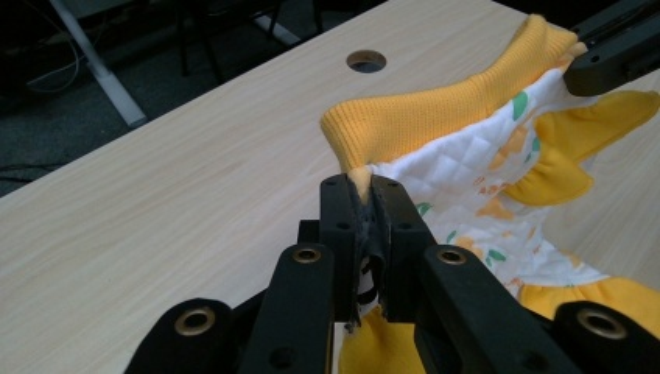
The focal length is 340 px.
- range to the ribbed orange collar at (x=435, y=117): 4.4 inches
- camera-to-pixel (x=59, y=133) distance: 50.6 inches
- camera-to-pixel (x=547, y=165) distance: 6.8 inches
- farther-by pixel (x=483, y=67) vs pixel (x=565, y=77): 10.3 inches
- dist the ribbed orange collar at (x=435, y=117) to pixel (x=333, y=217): 2.1 inches
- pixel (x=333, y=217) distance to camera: 3.3 inches
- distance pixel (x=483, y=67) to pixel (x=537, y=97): 11.9 inches
